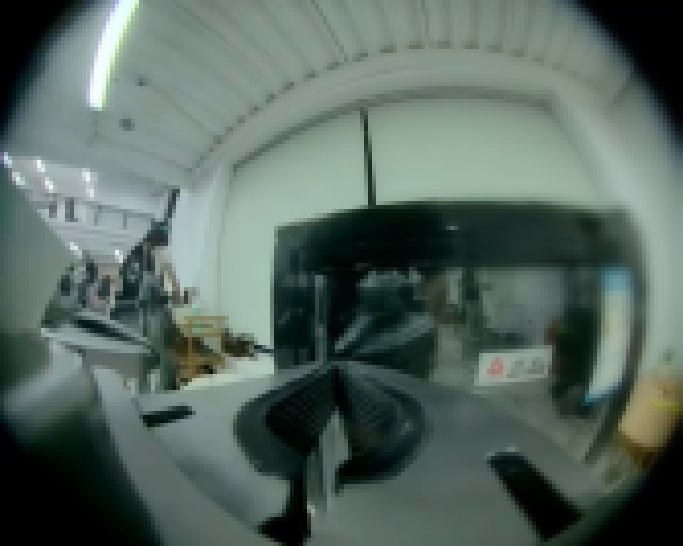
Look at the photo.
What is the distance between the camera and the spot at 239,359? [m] 1.22
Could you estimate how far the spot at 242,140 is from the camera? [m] 1.27
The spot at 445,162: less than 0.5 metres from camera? no
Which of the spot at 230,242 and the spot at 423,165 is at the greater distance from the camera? spot at 230,242
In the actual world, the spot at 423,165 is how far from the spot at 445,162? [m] 0.13
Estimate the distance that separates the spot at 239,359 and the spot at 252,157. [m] 2.12
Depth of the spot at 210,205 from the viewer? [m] 1.41
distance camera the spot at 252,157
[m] 1.44
